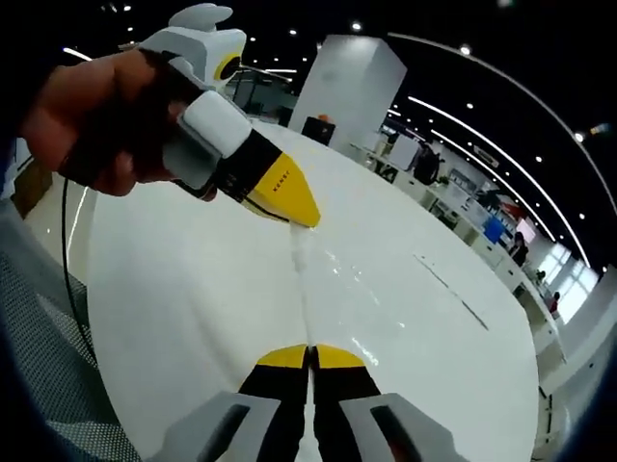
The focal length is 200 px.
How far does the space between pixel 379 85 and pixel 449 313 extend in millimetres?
2138

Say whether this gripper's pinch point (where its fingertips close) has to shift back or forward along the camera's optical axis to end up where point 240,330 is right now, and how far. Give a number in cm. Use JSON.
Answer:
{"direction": "forward", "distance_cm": 5.7}

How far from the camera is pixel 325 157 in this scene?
969 mm

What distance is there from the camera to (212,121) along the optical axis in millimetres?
63

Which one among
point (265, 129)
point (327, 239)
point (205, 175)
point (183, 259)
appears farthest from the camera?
point (265, 129)

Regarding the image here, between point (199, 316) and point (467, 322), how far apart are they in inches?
20.14

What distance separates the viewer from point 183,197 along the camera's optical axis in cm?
30.9

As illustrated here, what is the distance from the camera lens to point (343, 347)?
21.2 centimetres

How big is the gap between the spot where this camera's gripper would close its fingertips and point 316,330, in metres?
0.10

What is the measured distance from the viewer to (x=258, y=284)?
0.24 m

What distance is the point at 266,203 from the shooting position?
9.5cm

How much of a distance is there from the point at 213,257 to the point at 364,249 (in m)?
0.28

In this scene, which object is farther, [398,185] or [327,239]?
[398,185]

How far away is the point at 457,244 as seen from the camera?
29.87 inches

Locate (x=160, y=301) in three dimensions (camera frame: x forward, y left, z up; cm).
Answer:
(16.6, 15.6, -6.1)

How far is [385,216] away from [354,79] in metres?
1.66

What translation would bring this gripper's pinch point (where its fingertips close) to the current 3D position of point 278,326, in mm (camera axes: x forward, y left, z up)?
(78, 45, -35)

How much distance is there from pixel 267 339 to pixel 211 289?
3.29 inches

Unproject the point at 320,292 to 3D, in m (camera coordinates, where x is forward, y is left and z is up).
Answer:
(0.269, -0.015, -0.066)

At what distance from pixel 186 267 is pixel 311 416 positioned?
0.699 feet

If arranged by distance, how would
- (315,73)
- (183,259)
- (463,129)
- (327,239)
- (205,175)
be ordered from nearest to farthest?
(205,175)
(183,259)
(327,239)
(315,73)
(463,129)

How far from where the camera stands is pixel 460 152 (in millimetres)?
3225

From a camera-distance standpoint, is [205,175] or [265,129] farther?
[265,129]

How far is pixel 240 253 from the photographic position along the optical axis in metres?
0.27

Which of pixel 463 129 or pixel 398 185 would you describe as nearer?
pixel 398 185

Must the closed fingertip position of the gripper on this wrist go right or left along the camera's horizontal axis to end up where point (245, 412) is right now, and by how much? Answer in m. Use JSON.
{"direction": "left", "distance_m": 0.032}

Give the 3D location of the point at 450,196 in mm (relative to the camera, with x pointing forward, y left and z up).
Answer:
(1582, -1362, 449)
